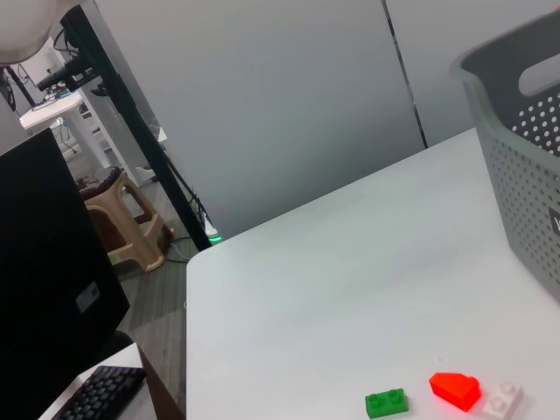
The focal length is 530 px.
Along the camera's viewing axis, the surface at (473, 252) is 0.54 metres out.
Along the camera's viewing axis, the surface at (383, 396) is 0.42 metres out.
Along the camera's viewing axis, the surface at (180, 339) is 1.96 metres out.
Along the camera's viewing axis, the surface at (207, 256) is 0.77 metres out.
